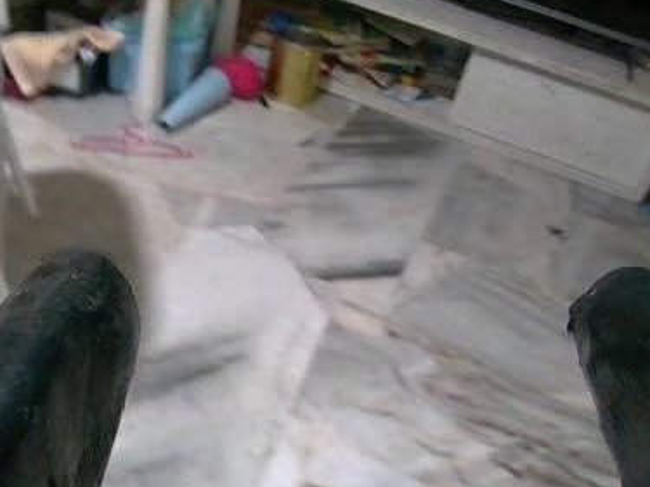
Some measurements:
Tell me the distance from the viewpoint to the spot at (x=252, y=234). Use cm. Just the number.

136.9

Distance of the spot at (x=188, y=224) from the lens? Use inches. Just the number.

53.0

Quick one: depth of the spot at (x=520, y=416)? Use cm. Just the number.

114.6

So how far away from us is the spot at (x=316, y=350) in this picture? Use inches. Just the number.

45.5

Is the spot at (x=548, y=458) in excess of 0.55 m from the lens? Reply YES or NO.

YES.

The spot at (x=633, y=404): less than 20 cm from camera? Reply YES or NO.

YES.

